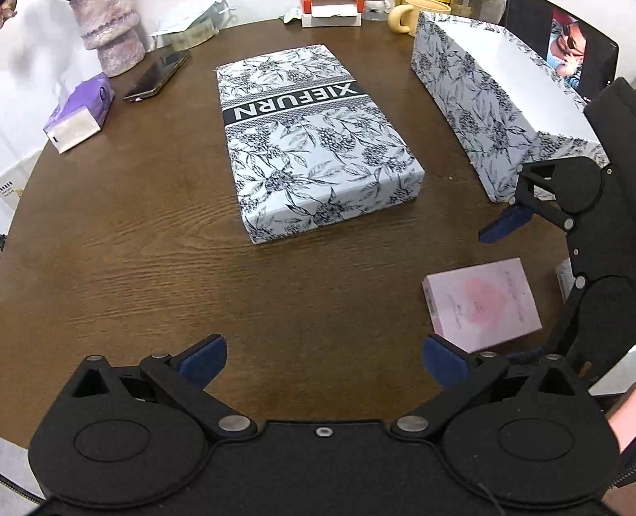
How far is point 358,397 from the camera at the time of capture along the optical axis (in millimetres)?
202

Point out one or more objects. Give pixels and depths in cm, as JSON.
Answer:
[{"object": "bench", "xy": [153, 259], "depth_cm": 25.9}, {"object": "open floral box", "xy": [495, 111], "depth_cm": 22.5}]

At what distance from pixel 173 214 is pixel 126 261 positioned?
6.9 centimetres

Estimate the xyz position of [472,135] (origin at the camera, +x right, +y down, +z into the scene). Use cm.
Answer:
(16.5, -13.2, 27.8)

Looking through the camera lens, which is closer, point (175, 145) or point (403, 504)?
point (403, 504)

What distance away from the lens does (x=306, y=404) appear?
20.2 cm

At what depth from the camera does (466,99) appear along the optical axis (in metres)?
0.269

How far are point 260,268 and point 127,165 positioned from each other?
9.60 inches

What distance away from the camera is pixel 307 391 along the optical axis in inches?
8.11

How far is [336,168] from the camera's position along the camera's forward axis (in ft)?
0.805

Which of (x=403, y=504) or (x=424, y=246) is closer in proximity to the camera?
(x=403, y=504)

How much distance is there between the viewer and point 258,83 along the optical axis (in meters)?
0.313

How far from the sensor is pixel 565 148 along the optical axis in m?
0.191

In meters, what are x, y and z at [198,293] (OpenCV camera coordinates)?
(-0.102, 0.030, 0.243)

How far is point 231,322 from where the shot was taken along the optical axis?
0.757ft

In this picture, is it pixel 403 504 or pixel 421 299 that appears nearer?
pixel 403 504

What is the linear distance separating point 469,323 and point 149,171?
364 millimetres

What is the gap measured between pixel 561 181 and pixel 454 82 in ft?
0.665
